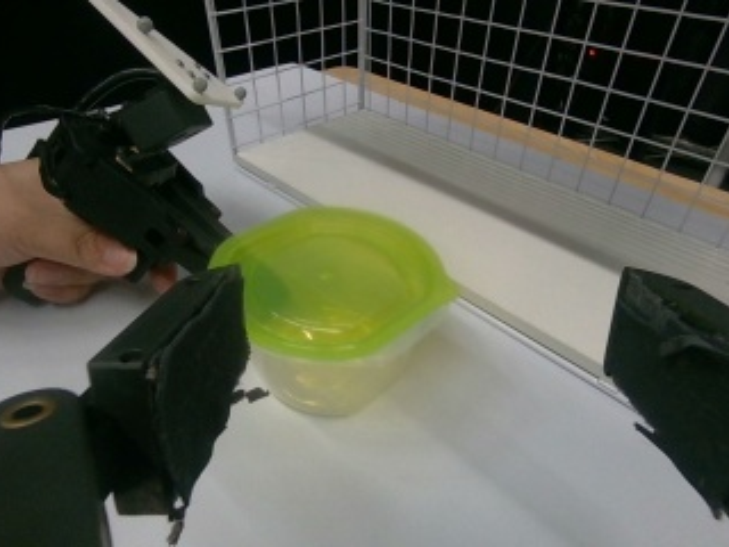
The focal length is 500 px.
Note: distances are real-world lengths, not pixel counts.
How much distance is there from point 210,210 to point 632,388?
0.251m

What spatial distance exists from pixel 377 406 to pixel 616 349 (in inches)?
6.42

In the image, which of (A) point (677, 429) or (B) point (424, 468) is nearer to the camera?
(A) point (677, 429)

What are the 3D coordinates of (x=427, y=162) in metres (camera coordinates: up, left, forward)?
(0.093, -0.053, 0.416)

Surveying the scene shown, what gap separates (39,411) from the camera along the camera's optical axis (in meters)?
0.063

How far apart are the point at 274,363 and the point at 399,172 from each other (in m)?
0.240

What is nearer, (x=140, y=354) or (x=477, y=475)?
(x=140, y=354)

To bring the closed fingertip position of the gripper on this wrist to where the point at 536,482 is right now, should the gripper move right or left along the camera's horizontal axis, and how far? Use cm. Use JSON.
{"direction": "right", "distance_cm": 6.3}

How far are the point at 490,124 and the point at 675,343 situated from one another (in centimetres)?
49.8

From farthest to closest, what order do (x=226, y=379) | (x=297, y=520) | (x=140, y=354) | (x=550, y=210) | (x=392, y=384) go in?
(x=550, y=210) → (x=392, y=384) → (x=297, y=520) → (x=226, y=379) → (x=140, y=354)

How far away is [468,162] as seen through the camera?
41.7 centimetres

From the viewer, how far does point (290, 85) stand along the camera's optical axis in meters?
0.603

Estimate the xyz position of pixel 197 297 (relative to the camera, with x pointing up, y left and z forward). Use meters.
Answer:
(-0.004, 0.027, 0.081)

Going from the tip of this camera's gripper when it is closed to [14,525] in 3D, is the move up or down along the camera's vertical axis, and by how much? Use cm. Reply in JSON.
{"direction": "down", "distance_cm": 1.7}

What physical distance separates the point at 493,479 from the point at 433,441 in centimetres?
3.0

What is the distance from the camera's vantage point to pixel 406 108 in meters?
0.518

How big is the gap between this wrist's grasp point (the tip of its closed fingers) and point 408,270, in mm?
124

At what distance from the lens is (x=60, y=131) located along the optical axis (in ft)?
0.780

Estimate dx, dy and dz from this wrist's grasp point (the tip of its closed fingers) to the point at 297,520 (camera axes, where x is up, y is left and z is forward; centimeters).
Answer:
(-9.3, 3.9, 8.7)

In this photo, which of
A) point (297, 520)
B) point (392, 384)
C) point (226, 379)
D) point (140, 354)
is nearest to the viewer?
point (140, 354)

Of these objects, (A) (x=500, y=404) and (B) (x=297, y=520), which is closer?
(B) (x=297, y=520)

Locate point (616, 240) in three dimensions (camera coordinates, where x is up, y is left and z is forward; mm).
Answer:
(22, -170, 330)

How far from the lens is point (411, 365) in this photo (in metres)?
0.263

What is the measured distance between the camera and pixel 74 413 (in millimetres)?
62

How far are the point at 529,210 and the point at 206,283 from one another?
313 millimetres

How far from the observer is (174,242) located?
0.249m

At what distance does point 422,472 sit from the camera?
0.216 metres
